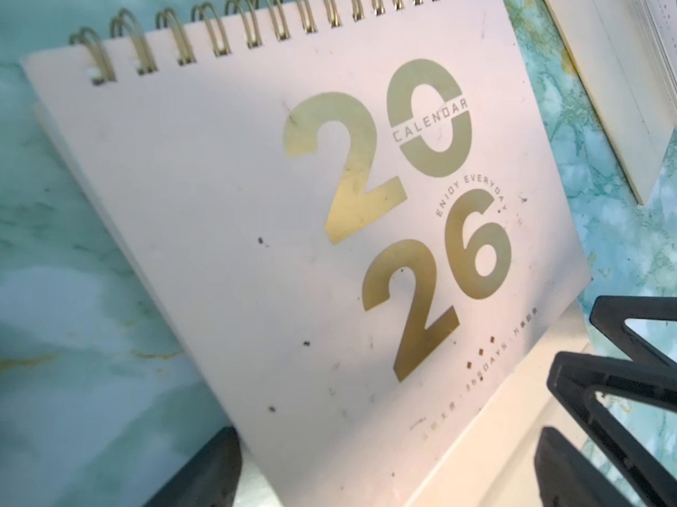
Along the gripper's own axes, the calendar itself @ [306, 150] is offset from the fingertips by 2.0cm left, 6.3cm up and 3.9cm forward.
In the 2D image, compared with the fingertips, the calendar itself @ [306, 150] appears higher.
